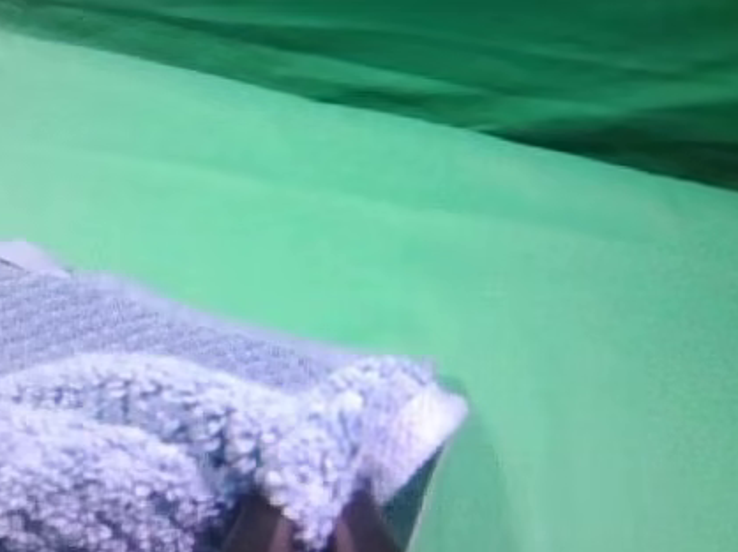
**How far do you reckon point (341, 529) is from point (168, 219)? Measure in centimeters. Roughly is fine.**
Roughly 32cm.

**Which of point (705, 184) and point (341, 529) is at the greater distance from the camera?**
Point (705, 184).

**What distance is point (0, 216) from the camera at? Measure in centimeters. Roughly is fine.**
Roughly 40cm.

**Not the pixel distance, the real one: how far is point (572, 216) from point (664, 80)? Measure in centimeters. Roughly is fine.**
Roughly 8cm.

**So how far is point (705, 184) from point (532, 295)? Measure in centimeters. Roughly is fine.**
Roughly 11cm.

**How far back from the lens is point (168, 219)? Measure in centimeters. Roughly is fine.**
Roughly 41cm.

